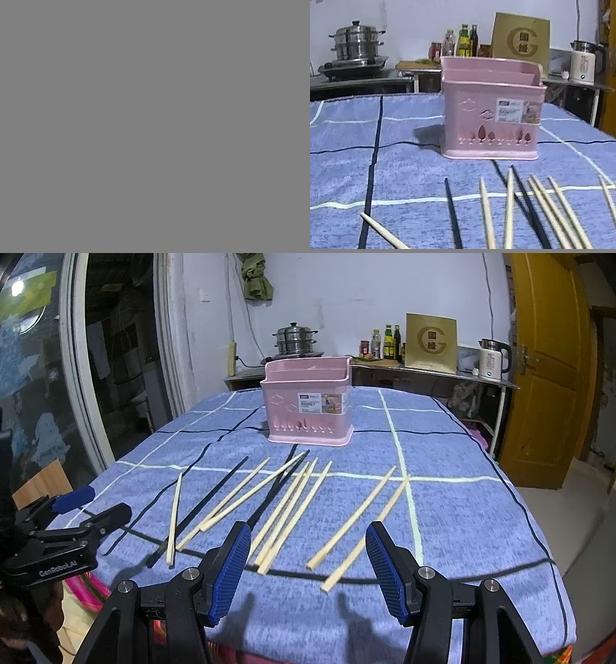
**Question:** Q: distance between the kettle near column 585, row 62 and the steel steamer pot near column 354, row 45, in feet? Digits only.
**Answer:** 4.0

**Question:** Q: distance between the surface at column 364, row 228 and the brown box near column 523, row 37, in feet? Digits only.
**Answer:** 4.2

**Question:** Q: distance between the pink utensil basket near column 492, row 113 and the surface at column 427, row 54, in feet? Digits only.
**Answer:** 4.7

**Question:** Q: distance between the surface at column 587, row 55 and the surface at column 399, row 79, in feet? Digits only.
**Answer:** 3.3

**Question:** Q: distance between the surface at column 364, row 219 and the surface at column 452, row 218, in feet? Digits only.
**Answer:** 0.3

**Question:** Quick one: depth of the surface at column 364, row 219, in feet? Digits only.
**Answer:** 0.8

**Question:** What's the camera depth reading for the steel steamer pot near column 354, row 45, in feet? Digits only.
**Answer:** 4.4

